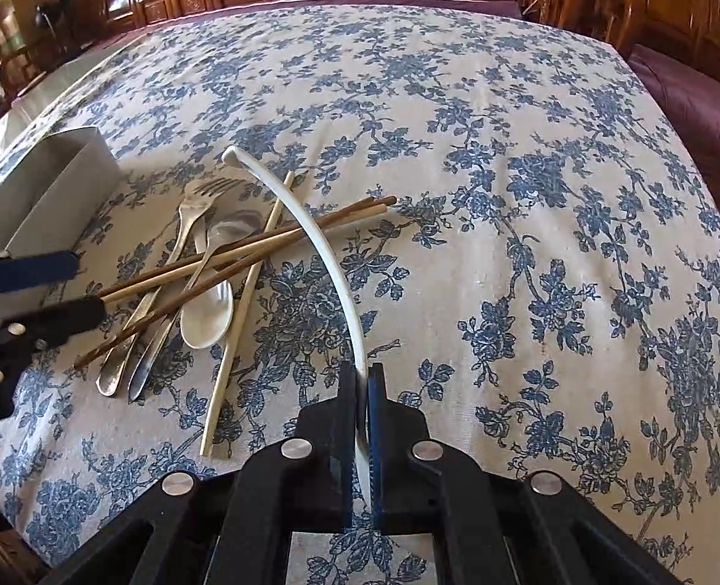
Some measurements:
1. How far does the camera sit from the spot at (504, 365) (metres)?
Approx. 0.175 metres.
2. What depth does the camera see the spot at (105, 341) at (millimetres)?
Approx. 197 millimetres.
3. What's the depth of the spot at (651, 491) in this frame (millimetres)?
Approx. 127 millimetres.
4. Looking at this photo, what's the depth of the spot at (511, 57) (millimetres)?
Approx. 377 millimetres.
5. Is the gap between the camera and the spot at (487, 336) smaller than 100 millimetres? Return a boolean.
False
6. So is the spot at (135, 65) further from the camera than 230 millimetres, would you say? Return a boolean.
True
